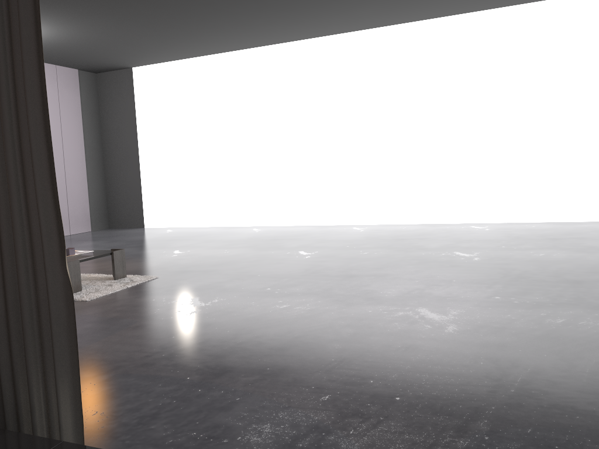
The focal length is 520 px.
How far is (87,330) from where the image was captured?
3249 mm

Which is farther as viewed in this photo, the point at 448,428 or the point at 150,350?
the point at 150,350

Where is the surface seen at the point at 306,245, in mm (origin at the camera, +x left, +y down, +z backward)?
(-89, 570, -6286)

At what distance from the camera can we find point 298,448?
173 centimetres

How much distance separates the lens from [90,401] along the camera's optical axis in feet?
7.20

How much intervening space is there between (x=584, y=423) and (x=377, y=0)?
578 centimetres

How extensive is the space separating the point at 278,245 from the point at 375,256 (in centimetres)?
156

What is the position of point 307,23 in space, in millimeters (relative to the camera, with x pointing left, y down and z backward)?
(-121, -2504, -7375)

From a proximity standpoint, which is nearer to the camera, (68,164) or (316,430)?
(316,430)

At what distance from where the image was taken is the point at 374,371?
7.67 feet

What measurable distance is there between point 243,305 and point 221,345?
0.83 metres

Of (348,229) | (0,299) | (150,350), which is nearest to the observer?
(0,299)

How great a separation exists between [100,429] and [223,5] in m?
5.51

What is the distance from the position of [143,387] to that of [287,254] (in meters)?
3.50

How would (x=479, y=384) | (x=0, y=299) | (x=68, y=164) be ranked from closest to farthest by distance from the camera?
1. (x=0, y=299)
2. (x=479, y=384)
3. (x=68, y=164)

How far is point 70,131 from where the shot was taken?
931 centimetres

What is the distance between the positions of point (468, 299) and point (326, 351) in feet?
4.23

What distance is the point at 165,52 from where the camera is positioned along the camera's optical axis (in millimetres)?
8648

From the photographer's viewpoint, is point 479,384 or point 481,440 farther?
point 479,384

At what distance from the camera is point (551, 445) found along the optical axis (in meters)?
1.66

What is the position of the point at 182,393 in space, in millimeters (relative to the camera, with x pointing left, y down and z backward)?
(503, 836, -2223)

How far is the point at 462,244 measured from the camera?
569 centimetres

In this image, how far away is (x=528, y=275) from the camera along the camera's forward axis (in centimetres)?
403
